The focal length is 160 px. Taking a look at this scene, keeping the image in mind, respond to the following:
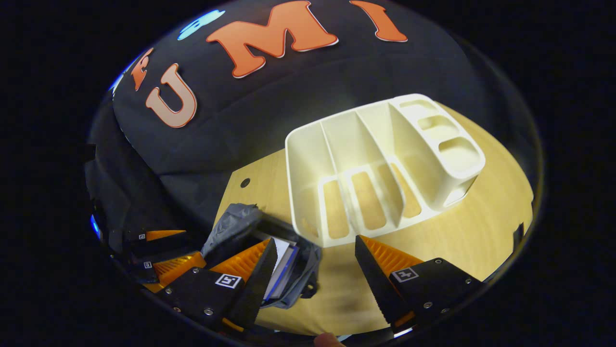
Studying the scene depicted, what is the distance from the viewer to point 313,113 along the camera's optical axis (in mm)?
510

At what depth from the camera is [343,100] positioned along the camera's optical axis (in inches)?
18.50

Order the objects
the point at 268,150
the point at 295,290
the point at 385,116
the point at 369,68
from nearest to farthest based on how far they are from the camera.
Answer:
the point at 295,290 < the point at 385,116 < the point at 369,68 < the point at 268,150

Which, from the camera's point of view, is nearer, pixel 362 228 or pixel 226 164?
pixel 362 228

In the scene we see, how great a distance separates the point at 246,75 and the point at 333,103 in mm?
320

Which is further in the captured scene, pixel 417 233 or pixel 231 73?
pixel 231 73

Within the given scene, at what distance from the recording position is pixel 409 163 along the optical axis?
0.288 m

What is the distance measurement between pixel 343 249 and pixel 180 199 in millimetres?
799

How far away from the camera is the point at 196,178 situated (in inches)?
24.74

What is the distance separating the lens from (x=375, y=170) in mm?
355

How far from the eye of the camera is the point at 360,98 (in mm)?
463

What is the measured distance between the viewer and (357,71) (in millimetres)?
371

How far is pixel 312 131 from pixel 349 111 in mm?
92

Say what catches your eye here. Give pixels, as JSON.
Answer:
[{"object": "light wooden table", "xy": [481, 226]}, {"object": "bookshelf", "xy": [380, 164]}, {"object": "schoolbag", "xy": [236, 219]}]

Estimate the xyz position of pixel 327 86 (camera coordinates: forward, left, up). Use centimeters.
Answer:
(42.1, -5.7, 33.8)

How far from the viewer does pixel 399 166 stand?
13.17 inches

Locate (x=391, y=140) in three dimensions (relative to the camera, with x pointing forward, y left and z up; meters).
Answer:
(0.320, -0.196, 0.099)

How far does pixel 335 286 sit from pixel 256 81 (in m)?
0.637
